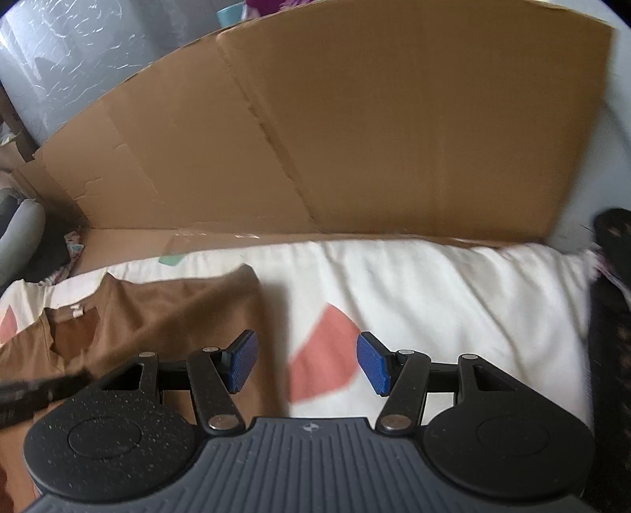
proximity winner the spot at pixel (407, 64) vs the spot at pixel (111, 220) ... spot at pixel (407, 64)
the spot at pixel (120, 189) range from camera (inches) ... 13.6
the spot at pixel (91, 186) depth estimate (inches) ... 14.4
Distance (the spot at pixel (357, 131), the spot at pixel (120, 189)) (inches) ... 13.9
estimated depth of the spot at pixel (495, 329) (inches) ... 6.7
